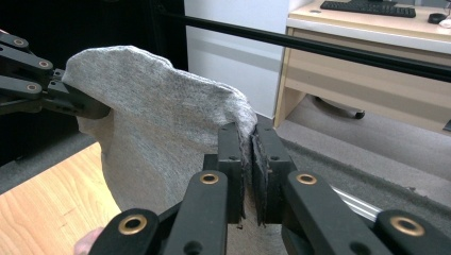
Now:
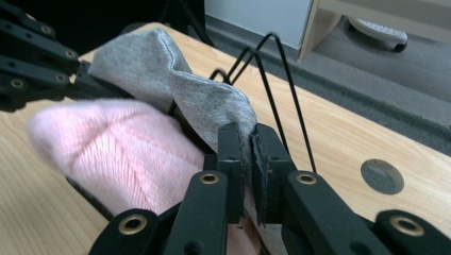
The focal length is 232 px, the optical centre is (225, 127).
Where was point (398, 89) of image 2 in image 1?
[362, 153]
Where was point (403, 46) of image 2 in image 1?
[362, 114]
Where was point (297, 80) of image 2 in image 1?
hidden
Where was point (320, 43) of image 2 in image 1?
[292, 111]
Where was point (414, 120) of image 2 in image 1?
[378, 182]
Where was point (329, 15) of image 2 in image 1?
[296, 89]
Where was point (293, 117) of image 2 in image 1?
hidden
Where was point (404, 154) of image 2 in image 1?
hidden
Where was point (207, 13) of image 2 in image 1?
hidden
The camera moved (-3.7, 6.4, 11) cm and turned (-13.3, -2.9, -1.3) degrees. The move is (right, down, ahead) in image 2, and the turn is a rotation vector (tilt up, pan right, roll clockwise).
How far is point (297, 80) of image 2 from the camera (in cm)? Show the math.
In image 1: hidden, so can't triangulate
Depth ≈ 130.4 cm
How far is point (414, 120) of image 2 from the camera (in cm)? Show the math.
In image 1: (378, 182)
Lens distortion: small
Corrected for the turn = (378, 182) rotated by (13.3, 2.9, 1.3) degrees = (390, 132)
Shift in x = 390 - 414 = -24 px
Pixels from centre = 390 - 225 = 165 px
Depth = (focal length × move right - pixels from centre × move ahead) / shift = (232 × (-3.7) - 165 × 11) / (-24) = (-858.4 - 1815) / (-24) = -2673.4 / (-24) = 111.4 cm
